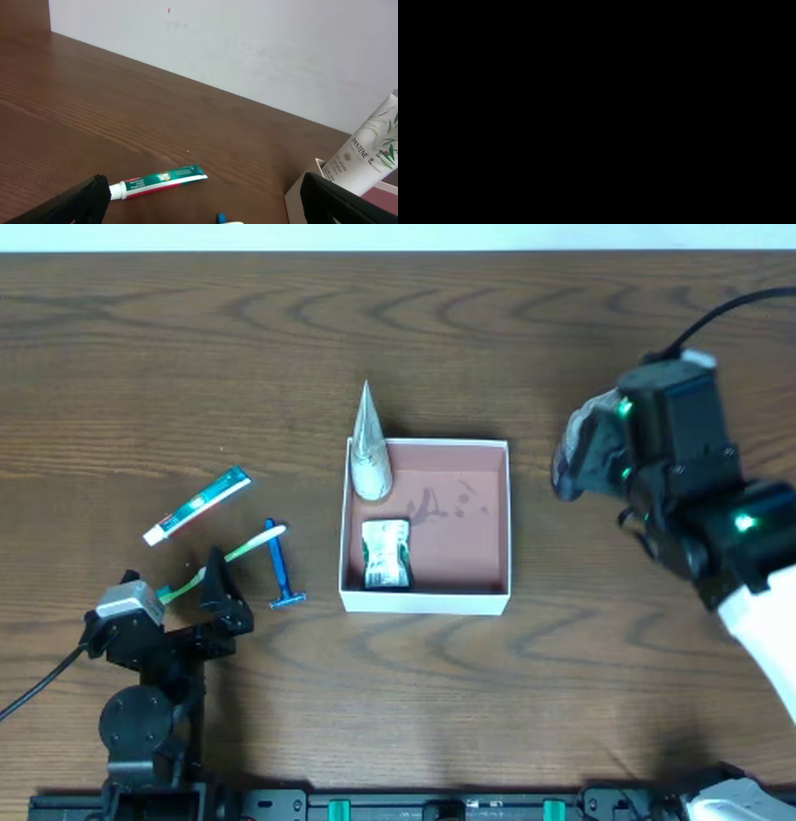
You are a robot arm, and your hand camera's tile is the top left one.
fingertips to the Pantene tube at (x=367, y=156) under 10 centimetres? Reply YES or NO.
NO.
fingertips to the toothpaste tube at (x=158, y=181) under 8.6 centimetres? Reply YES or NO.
NO.
